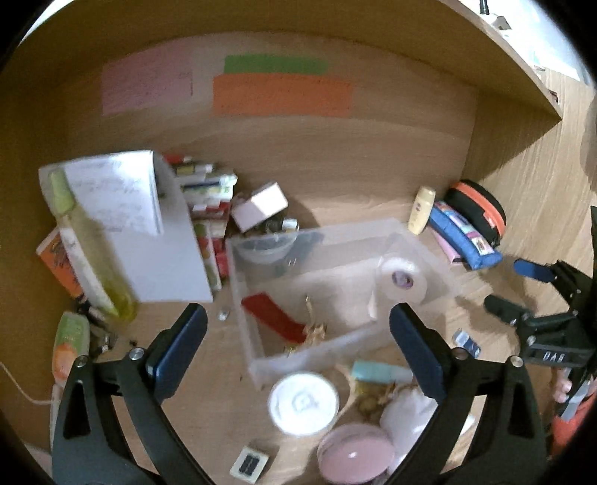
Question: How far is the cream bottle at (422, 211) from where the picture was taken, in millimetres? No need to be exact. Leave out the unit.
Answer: 396

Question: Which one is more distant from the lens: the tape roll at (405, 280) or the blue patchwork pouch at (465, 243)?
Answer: blue patchwork pouch

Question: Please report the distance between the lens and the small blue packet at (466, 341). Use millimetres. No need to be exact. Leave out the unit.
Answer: 225

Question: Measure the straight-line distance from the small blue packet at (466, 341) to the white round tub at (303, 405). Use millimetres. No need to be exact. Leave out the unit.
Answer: 232

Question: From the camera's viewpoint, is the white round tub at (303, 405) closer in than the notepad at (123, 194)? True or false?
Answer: False.

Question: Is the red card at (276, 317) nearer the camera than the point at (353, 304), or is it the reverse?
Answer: red card at (276, 317)

